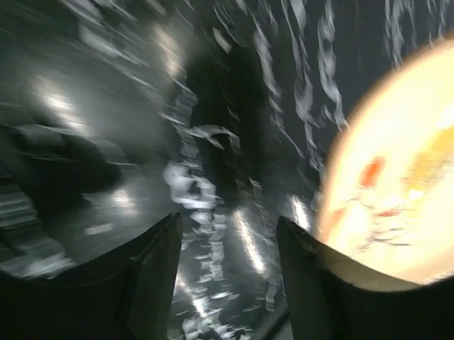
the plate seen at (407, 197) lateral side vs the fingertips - right
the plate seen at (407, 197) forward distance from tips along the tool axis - 35 millimetres
